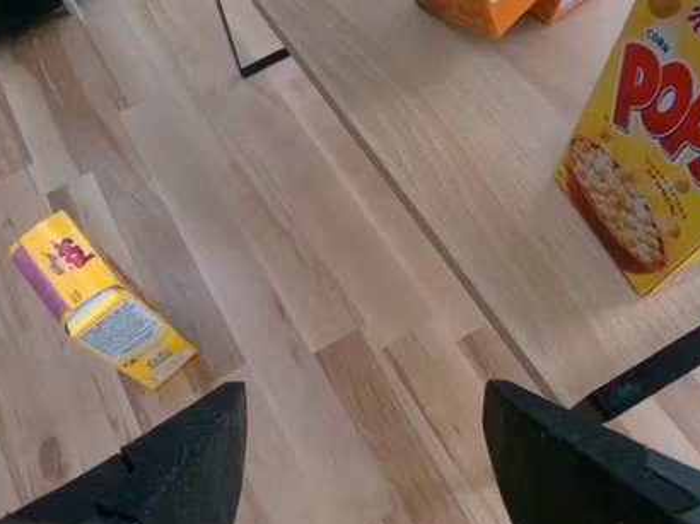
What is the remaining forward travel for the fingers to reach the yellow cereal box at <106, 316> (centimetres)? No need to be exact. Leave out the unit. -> 18
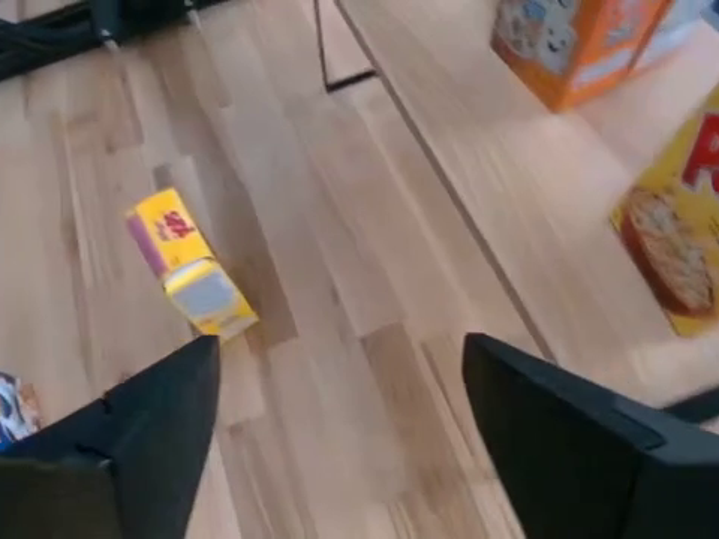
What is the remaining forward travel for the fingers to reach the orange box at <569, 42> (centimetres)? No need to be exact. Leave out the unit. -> 18
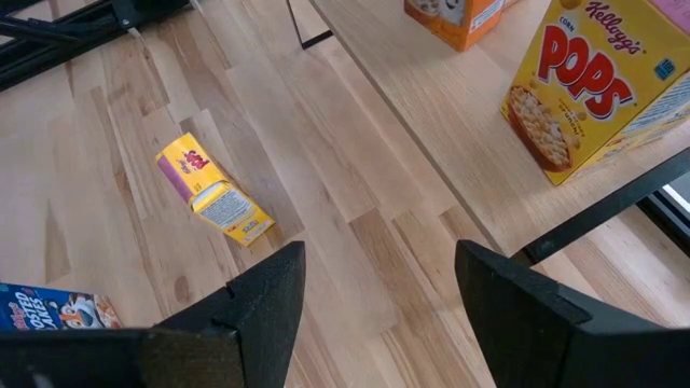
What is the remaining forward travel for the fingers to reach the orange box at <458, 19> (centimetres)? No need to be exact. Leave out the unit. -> 20
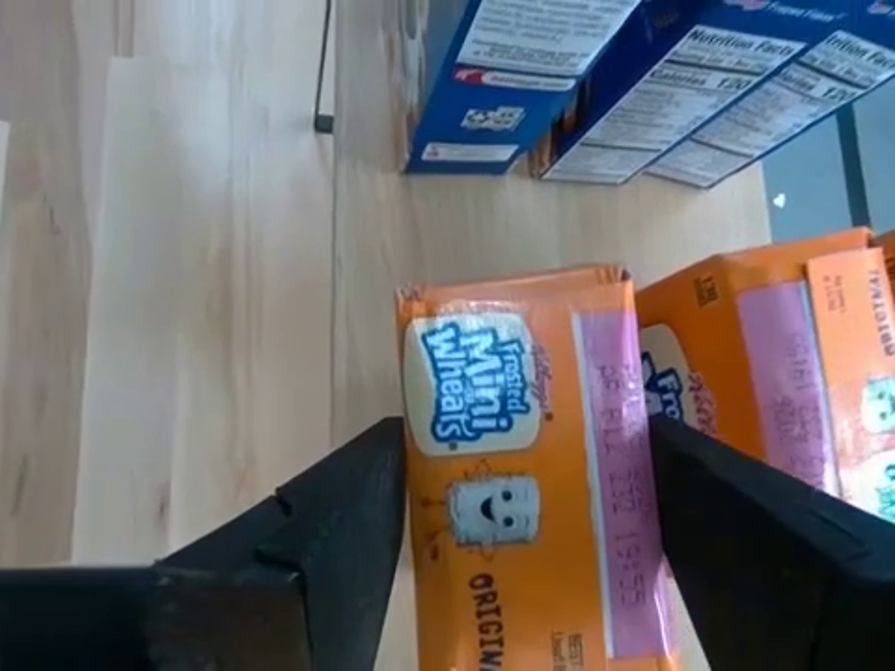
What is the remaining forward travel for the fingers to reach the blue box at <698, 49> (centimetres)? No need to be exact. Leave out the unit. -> 8
